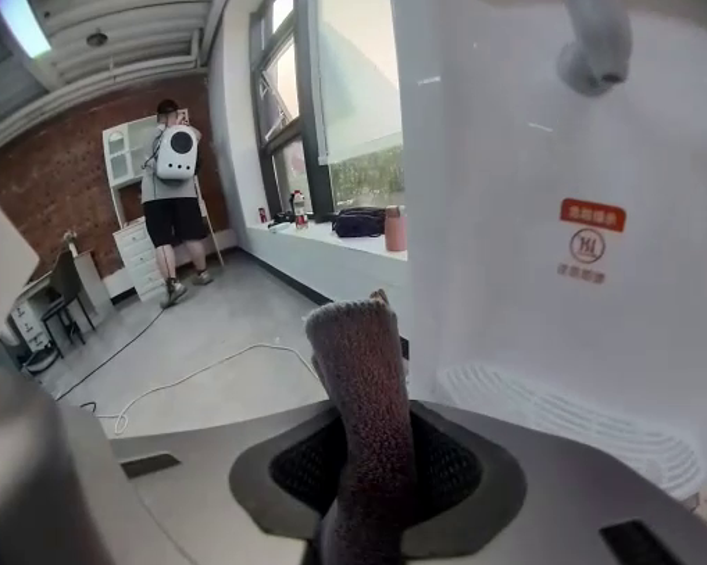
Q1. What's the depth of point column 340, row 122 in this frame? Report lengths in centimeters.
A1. 105.0 cm

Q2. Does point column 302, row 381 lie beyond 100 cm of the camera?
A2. nope

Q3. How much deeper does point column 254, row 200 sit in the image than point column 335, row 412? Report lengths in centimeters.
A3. 191.4 cm

